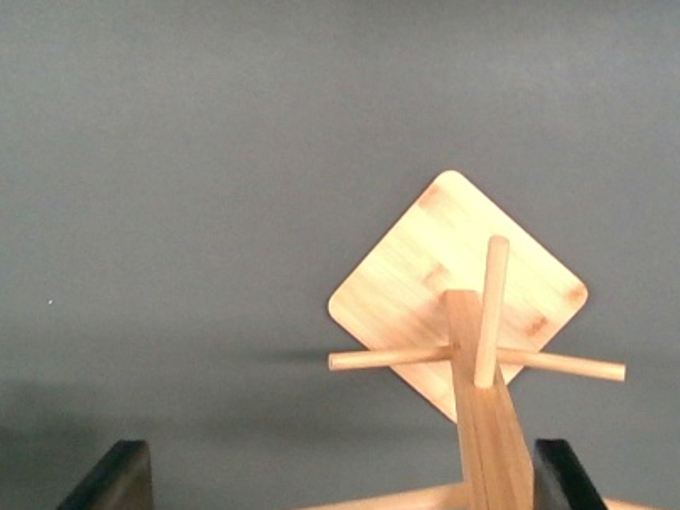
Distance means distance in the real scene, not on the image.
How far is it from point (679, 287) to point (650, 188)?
0.088 meters

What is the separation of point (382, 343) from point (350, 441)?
9.9 cm

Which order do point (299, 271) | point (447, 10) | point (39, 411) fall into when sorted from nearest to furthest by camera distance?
point (447, 10)
point (299, 271)
point (39, 411)

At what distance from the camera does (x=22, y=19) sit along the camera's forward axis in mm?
561

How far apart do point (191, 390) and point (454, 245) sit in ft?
0.882

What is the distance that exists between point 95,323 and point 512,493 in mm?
460

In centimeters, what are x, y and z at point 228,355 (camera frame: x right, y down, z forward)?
(-9.8, 8.8, 58.8)

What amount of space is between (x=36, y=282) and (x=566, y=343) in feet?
1.541

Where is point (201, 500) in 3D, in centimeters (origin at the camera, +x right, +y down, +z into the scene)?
(-12.7, 22.6, 61.4)

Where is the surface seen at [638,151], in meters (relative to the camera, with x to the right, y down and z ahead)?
(0.244, -0.085, 0.518)

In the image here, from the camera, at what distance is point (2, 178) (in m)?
0.586

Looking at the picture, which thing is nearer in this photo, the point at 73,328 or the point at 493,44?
the point at 493,44

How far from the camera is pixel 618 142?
0.519m

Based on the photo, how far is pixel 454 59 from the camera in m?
0.524

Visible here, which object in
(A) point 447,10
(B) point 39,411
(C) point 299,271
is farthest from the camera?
(B) point 39,411

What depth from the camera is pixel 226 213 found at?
0.567 m

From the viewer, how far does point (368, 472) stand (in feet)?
1.938

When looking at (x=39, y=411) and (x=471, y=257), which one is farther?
(x=39, y=411)

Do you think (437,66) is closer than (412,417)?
Yes

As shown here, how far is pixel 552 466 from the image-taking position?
134 mm

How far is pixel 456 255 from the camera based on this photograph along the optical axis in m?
0.537

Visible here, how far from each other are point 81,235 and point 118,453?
1.570 feet

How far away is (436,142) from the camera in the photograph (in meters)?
0.536
